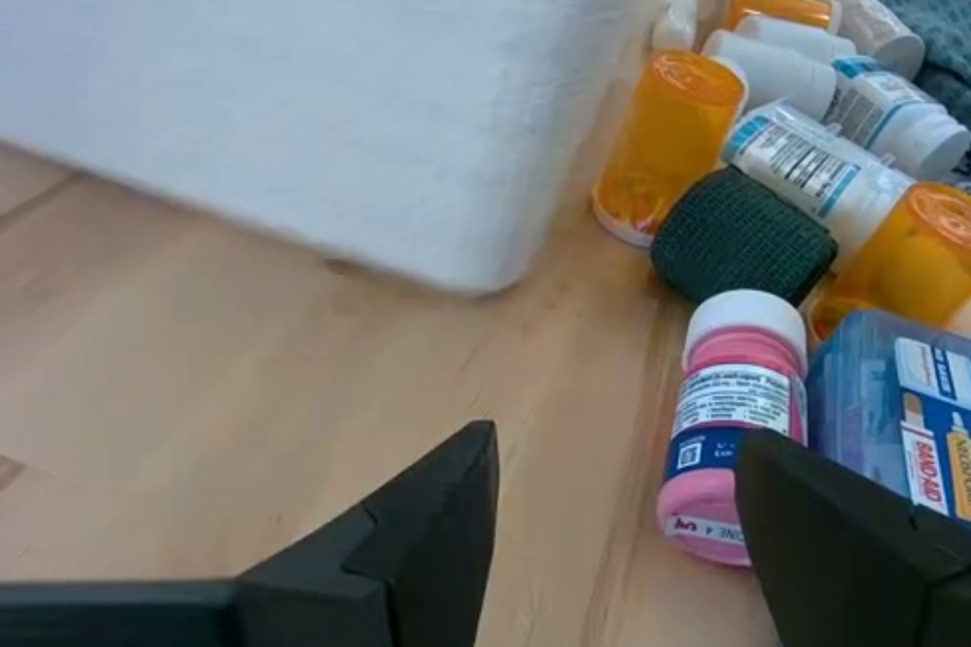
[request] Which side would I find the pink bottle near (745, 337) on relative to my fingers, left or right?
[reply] right
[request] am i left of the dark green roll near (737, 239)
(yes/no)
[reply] Yes
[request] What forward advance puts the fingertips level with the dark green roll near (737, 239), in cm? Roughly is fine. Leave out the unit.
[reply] 13
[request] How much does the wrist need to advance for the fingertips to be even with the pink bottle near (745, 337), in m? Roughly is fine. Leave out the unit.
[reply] 0.09
